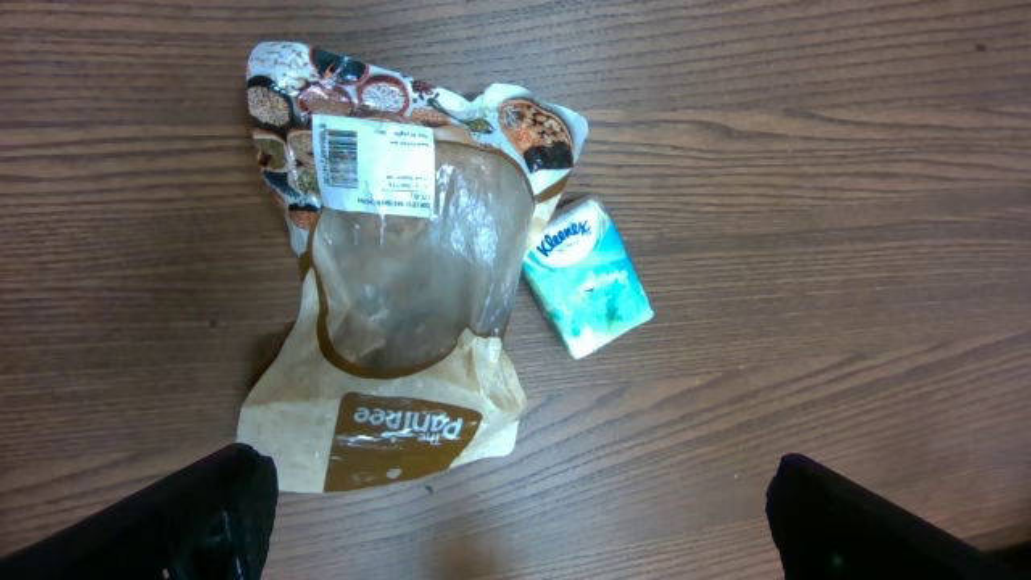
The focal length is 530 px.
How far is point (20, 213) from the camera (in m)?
0.237
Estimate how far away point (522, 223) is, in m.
0.254
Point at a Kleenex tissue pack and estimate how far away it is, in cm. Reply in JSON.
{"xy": [577, 268], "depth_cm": 27.3}
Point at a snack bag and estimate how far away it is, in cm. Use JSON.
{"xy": [416, 174], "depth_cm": 22.0}
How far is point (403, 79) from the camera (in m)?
0.218
